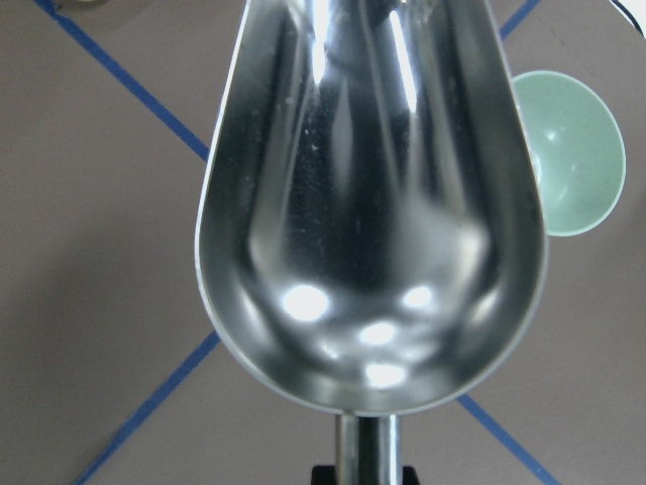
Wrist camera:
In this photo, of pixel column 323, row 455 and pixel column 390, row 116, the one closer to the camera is pixel column 390, row 116.
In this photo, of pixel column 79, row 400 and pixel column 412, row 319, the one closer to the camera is pixel column 412, row 319.
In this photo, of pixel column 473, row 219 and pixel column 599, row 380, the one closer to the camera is pixel column 473, row 219.
